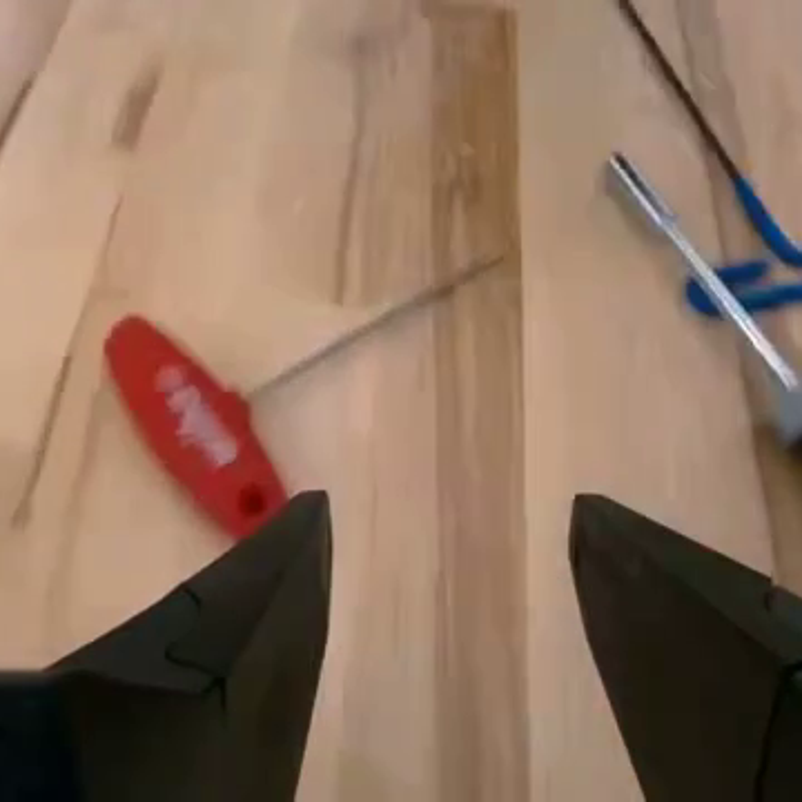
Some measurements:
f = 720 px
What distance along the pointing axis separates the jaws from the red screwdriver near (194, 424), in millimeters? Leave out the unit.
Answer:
74
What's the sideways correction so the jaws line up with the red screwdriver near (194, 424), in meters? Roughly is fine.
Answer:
left by 0.06
